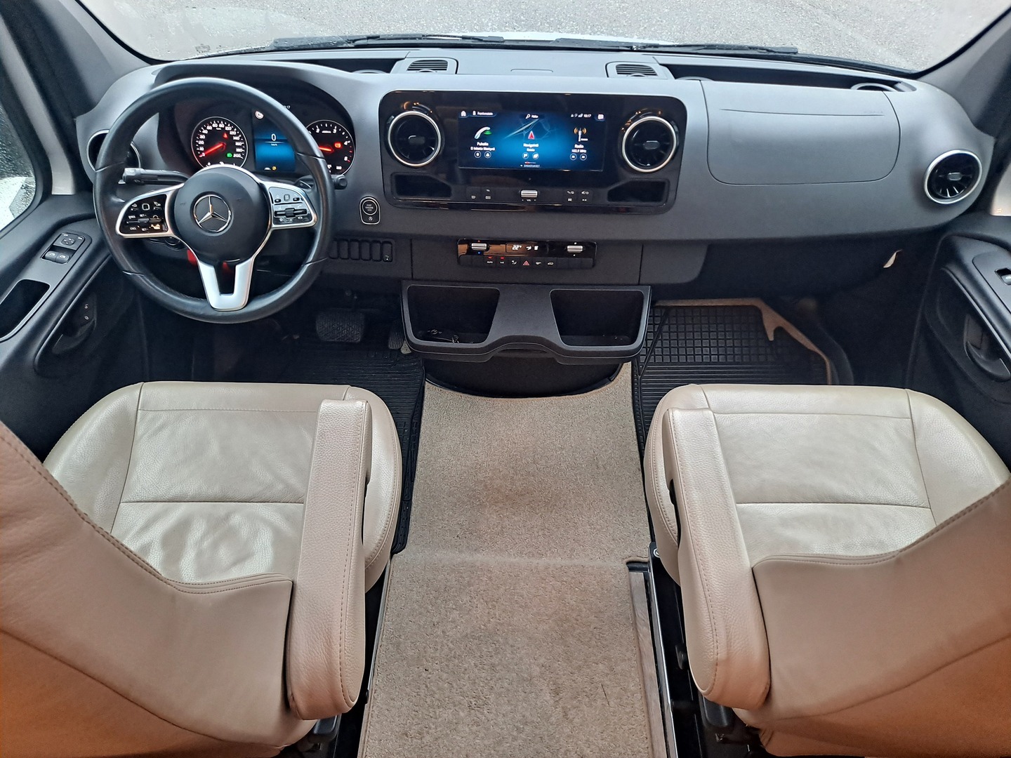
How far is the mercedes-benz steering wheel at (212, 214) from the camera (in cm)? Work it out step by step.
Edge pixels: (215, 78), (215, 323)
Actual size ≈ 39.7 cm
Apparent size = 323 - 78 = 245 px
Focal length ≈ 730 px
Depth = focal length * actual size / apparent size = 730 * 39.7 / 245 = 118.3 cm
